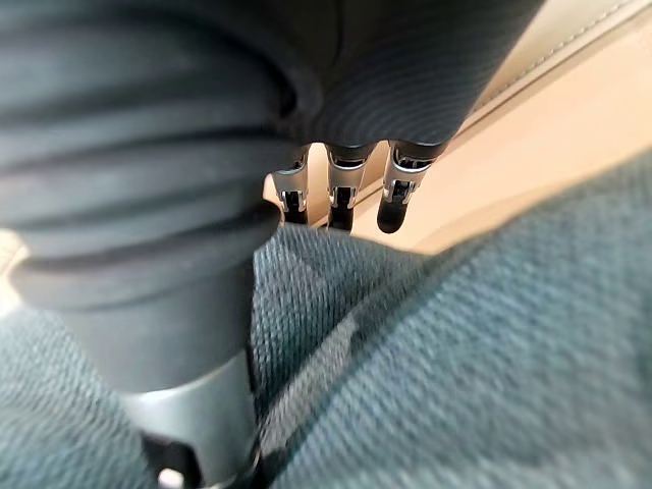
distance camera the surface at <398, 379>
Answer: Estimated at 6.8cm.
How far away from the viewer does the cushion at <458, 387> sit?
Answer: 6.1cm.
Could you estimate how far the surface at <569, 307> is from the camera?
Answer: Around 6.2cm.
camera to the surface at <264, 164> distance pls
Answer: Around 5.1cm.
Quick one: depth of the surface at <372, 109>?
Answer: The surface at <372, 109> sits about 7.3cm away.
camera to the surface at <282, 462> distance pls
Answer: 6.7cm.
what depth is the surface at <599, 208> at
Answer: 7.1cm from the camera.
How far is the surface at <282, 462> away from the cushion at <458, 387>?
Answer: Straight line: 4.1cm.
